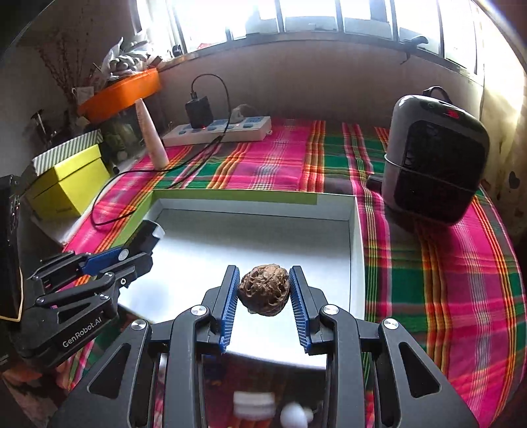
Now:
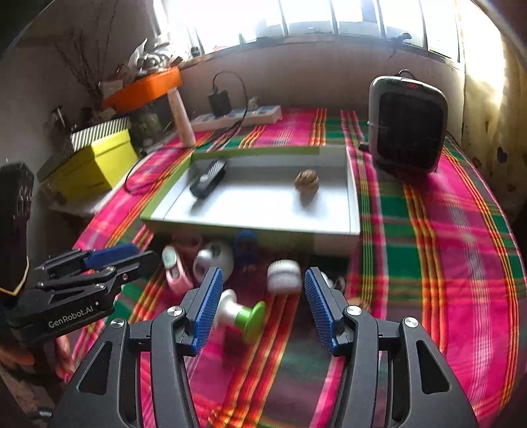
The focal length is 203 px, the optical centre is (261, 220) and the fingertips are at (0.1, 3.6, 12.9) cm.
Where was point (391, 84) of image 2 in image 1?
[424, 109]
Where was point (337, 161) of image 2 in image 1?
[339, 214]
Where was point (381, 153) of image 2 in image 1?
[399, 203]
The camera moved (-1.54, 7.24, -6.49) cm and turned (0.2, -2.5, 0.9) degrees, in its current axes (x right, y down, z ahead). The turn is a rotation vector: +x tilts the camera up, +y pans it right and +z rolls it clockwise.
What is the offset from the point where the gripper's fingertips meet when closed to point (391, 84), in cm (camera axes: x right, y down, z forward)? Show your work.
Match in image 1: (424, 109)
Lens distortion: significant, but it mostly cancels in the depth
With the camera's turn undone = (424, 109) rotated by (-0.2, 2.5, -0.9) degrees = (437, 103)
Disparity in x = 437 − 391 = 46 px
Pixels from centre = 437 − 261 = 176 px
Depth = (focal length × move right − pixels from centre × move ahead) / disparity = (203 × (-1.54) − 176 × (-6.49)) / 46 = (-312.62 − (-1142.24)) / 46 = 829.62 / 46 = 18.0 cm
Right of the camera ≈ 16.9 cm
Down from the camera ≈ -17.9 cm
From the fingertips = (right, down, depth) − fingertips = (16.9, -17.9, 18.0) − (0.1, 3.6, 12.9) = (16.8, -21.5, 5.1) cm
Would closing now pinch that exact spot? no
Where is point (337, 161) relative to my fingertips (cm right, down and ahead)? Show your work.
Match in image 1: (339, 214)
Lens distortion: too large to triangulate
Depth by eye ≈ 25.6 cm
Right of the camera ≈ 10.3 cm
Down from the camera ≈ -8.1 cm
From the fingertips = (right, down, depth) − fingertips = (10.3, -8.1, 25.6) − (0.1, 3.6, 12.9) = (10.2, -11.7, 12.7) cm
Would closing now pinch that exact spot? no
